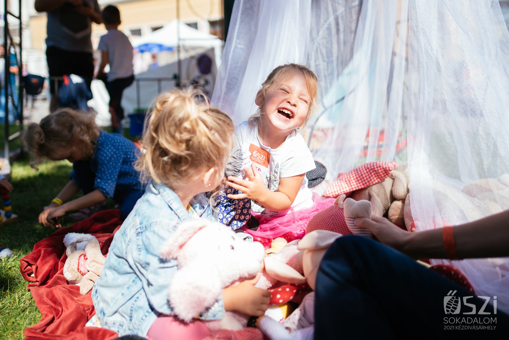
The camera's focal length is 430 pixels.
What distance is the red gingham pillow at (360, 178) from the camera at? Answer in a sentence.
In camera coordinates, the red gingham pillow at (360, 178) has a depth of 136.2 cm.
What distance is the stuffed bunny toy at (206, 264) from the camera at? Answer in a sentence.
In camera coordinates, the stuffed bunny toy at (206, 264) has a depth of 82.0 cm.
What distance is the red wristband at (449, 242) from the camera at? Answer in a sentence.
In camera coordinates, the red wristband at (449, 242) has a depth of 78.2 cm.
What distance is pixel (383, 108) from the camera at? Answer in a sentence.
In camera coordinates, pixel (383, 108) has a depth of 159.9 cm.
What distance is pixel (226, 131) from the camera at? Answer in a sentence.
In camera coordinates, pixel (226, 131) has a depth of 91.1 cm.
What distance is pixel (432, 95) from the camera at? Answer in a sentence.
In camera coordinates, pixel (432, 95) has a depth of 101.6 cm.
